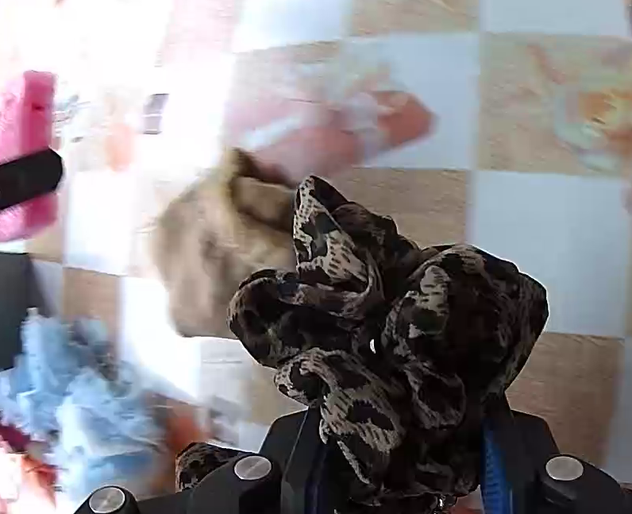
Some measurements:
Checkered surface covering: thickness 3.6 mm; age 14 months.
Looking at this photo, what's the depth of the spot at (210, 325)? Round it.
0.22 m.
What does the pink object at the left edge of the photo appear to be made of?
Foam or sponge-like material
What distance separates the leopard-print scrunchie seen at (381, 342) from the spot at (518, 203)? Round it.
0.11 m.
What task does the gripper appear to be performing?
The gripper appears to be picking up or moving a piece of bunched fabric.
What's the range from the camera to the leopard-print scrunchie seen at (381, 342)? Round it.
0.10 m.
depth check: the spot at (506, 159) vs the spot at (219, 6), which is farther
The spot at (219, 6).
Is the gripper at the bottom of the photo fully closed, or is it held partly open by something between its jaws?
The gripper is held partly open, with its jaws closed around an item.
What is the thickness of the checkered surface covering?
The thickness of the checkered surface covering is 3.6 mm.
